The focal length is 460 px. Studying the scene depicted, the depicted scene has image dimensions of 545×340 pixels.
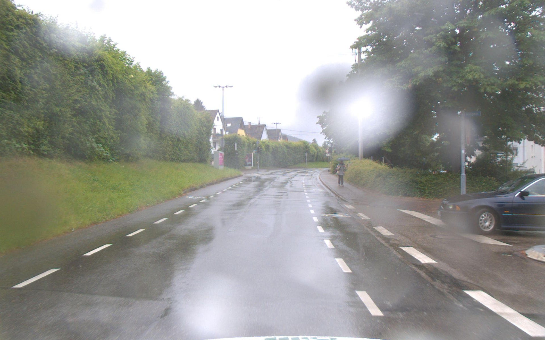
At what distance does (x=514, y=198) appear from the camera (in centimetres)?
1045

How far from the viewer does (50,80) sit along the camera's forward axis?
1527 centimetres

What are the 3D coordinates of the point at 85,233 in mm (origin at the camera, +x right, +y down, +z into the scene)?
(-4162, 1387, 9983)

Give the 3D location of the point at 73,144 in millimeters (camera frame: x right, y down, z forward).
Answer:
(-7762, -819, 17526)

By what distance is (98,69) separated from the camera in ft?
62.0

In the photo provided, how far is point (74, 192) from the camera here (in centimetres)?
1339

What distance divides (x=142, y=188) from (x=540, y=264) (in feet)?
44.6

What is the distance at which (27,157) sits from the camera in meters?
14.2

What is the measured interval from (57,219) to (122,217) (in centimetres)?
250

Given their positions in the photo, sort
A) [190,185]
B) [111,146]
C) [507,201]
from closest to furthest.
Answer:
[507,201]
[111,146]
[190,185]

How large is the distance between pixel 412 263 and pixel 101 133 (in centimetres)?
1580

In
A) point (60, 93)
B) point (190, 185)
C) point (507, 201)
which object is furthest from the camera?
point (190, 185)

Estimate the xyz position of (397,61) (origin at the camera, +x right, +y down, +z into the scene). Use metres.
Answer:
(5.51, -4.61, 20.91)

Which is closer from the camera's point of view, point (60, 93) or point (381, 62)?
point (60, 93)

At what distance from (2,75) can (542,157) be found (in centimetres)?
4991

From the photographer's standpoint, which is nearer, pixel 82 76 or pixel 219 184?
pixel 82 76

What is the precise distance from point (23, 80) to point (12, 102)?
109 centimetres

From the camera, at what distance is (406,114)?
2215cm

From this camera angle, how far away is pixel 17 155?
13.6m

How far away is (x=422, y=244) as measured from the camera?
901 centimetres

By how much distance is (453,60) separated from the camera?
60.9 ft

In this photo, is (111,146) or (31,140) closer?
(31,140)

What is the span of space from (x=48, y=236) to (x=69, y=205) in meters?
2.79
